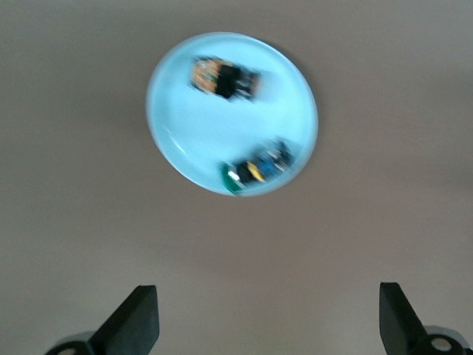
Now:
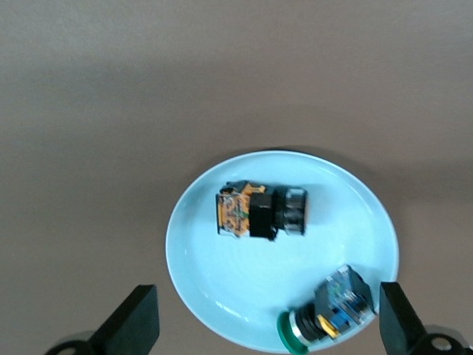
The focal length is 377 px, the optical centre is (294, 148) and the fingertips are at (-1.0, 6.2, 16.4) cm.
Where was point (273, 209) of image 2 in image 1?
[236, 77]
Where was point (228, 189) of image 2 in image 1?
[205, 59]
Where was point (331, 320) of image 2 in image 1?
[260, 169]
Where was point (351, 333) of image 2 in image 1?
[274, 183]
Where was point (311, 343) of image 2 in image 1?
[244, 186]
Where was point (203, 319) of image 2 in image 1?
[166, 154]
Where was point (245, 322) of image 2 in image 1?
[197, 166]
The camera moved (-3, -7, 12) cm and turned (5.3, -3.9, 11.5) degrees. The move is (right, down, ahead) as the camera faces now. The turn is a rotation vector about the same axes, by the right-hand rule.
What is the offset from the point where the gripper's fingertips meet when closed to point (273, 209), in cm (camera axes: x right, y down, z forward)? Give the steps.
Same point in image 1: (236, 77)
Lens distortion: small
Corrected for the turn = (236, 77) rotated by (-5.3, 3.9, -11.5) degrees = (253, 123)
Parallax in y = 123 - 209 = -86 px
Pixels from centre = 123 - 148 = -25 px
Depth = (focal length · move down - pixels from centre · move ahead) / parallax = (377 · (-7) - (-25) · 12) / (-86) = (-2639 - (-300)) / (-86) = -2339 / (-86) = 27.2 cm
Right of the camera = (x - centre x) · depth / focal length = (273 - 294) · 27.2 / 377 = -1.5 cm
Down from the camera = (y - centre y) · depth / focal length = (209 - 148) · 27.2 / 377 = 4.4 cm
Offset = (right, down, depth) - fingertips = (-1.5, 4.4, 27.2) - (-1.0, 6.2, 16.4) = (-0.5, -1.8, 10.8) cm
If I closed now, would that point be between the fingertips? no
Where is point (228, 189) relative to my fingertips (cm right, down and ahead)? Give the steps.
Same point in image 1: (205, 59)
Lens distortion: small
Corrected for the turn = (205, 59) rotated by (-5.3, 3.9, -11.5) degrees = (221, 112)
Parallax in y = 112 - 189 = -77 px
Pixels from centre = 112 - 148 = -36 px
Depth = (focal length · move down - pixels from centre · move ahead) / parallax = (377 · (-7) - (-36) · 12) / (-77) = (-2639 - (-432)) / (-77) = -2207 / (-77) = 28.7 cm
Right of the camera = (x - centre x) · depth / focal length = (228 - 294) · 28.7 / 377 = -5.0 cm
Down from the camera = (y - centre y) · depth / focal length = (189 - 148) · 28.7 / 377 = 3.1 cm
Offset = (right, down, depth) - fingertips = (-5.0, 3.1, 28.7) - (-1.0, 6.2, 16.4) = (-4.0, -3.1, 12.3) cm
If I closed now, would that point be between the fingertips? no
